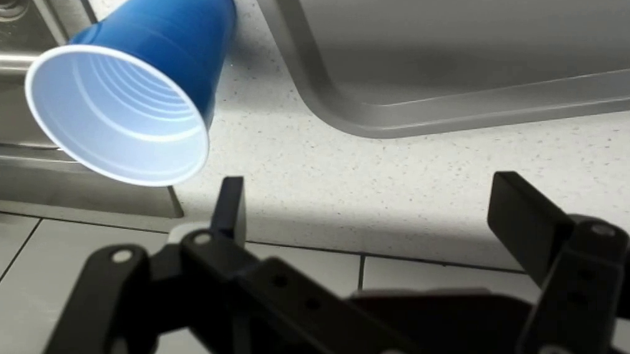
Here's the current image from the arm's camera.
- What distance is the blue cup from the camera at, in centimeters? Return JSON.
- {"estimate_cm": 27.1}
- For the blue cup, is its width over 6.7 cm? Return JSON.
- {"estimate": true}
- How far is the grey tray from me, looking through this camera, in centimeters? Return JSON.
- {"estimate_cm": 27.3}
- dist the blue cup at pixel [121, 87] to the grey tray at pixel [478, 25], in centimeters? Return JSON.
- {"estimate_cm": 21.7}
